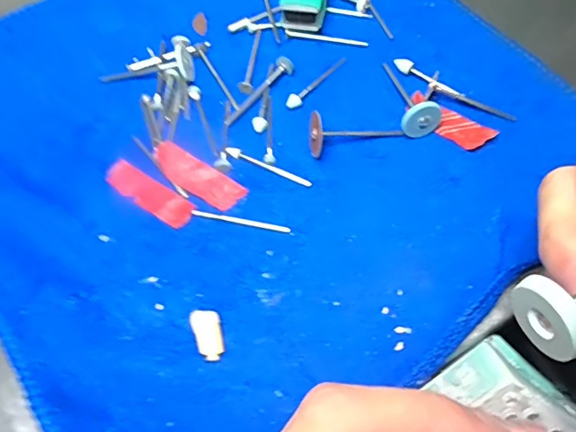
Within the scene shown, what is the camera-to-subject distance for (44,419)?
198 millimetres

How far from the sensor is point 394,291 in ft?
0.69

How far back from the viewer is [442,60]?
25.6 centimetres

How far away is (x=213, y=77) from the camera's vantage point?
0.26 metres

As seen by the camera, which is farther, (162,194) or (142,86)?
(142,86)

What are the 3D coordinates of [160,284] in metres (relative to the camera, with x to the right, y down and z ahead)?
(-0.053, 0.028, 0.216)

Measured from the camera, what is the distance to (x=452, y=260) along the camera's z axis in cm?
21.2

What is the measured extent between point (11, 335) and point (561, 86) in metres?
0.28

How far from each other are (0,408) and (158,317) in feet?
0.21

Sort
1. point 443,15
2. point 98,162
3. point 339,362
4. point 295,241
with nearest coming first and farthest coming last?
point 339,362 < point 295,241 < point 98,162 < point 443,15

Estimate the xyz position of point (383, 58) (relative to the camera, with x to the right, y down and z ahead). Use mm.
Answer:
(50, -83, 258)

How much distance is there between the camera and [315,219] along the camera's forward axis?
0.22 meters

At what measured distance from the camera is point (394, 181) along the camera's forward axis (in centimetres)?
23.0

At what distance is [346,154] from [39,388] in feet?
0.52

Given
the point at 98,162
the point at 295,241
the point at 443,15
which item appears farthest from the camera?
the point at 443,15

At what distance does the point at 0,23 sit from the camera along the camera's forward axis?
0.28 m

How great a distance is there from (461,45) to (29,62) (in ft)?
0.74

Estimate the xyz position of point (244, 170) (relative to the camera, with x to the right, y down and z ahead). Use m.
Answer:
(-0.020, -0.021, 0.235)

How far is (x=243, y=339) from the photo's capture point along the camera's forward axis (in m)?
0.20

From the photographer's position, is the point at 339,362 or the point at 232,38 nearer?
the point at 339,362

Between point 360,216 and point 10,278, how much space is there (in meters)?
0.15

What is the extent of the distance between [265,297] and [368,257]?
47 millimetres

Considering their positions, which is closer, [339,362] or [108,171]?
[339,362]
